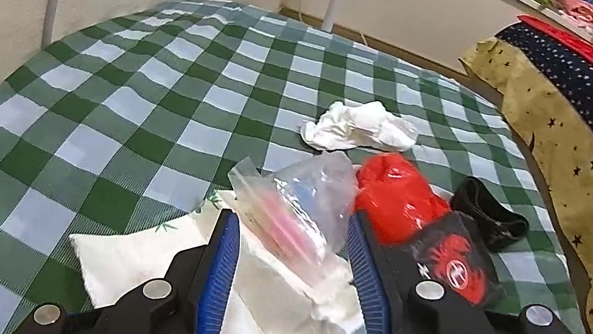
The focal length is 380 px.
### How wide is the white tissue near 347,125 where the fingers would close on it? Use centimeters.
3.3 cm

